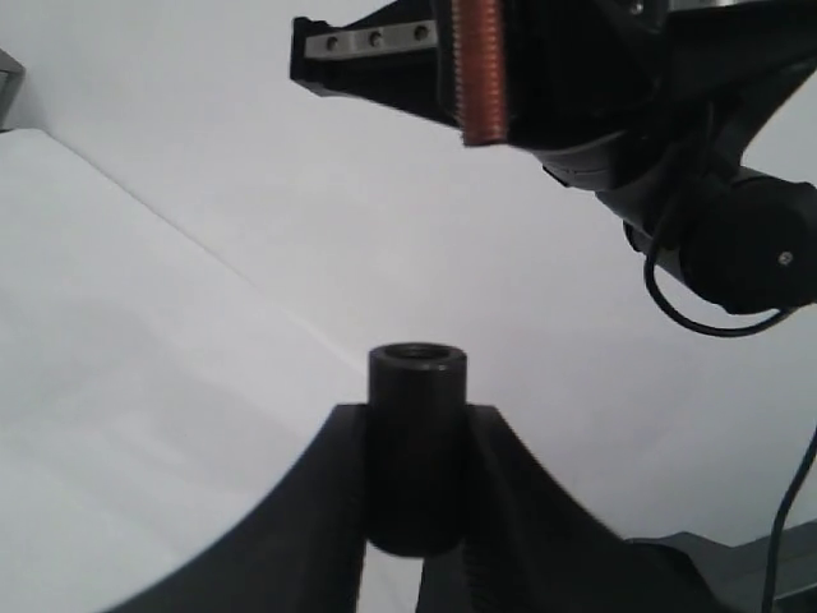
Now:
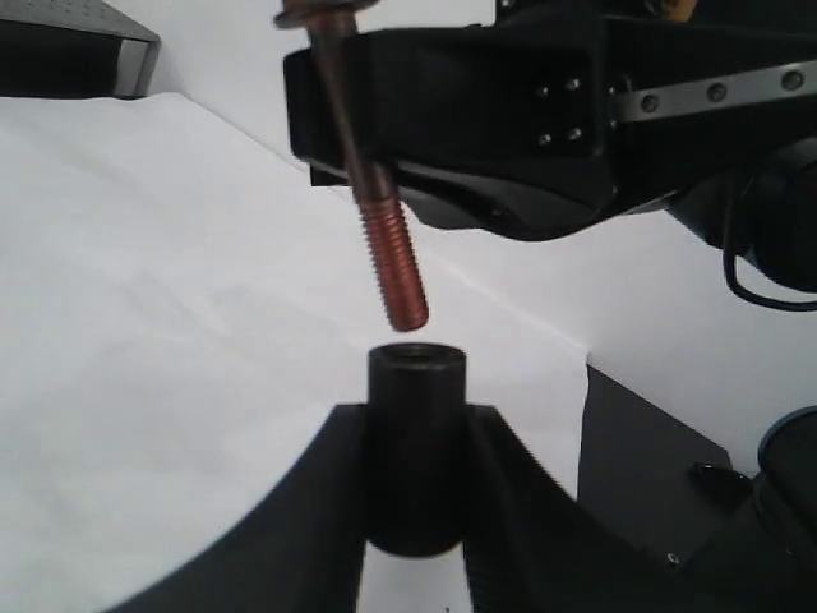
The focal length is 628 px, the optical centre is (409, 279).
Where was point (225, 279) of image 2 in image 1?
[68, 374]
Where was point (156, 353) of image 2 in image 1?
out of view
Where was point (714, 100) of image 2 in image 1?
moved
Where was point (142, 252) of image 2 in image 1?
out of view
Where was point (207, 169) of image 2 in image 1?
[63, 229]
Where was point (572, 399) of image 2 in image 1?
hidden
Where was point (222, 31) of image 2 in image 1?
[96, 72]
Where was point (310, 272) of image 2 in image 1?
[170, 358]
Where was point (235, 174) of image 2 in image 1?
[96, 234]
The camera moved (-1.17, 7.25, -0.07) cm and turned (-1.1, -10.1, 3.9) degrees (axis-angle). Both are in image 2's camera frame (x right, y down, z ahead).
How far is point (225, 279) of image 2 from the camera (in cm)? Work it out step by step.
Match in image 1: (68, 374)
Lens distortion: small
Corrected for the turn = (68, 374) rotated by (1.1, 10.1, -3.9) degrees = (207, 373)
Disparity in y = 373 - 279 = 94 px
Pixels from centre = 373 - 279 = 94 px
Depth = (focal length * move down - pixels from centre * move ahead) / disparity = (628 * 7.25 - 94 * (-0.07)) / 94 = (4553 - (-6.58)) / 94 = 4559.58 / 94 = 48.5 cm
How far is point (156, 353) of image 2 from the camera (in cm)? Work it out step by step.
Match in image 1: out of view, so can't triangulate
Depth ≈ 38.1 cm
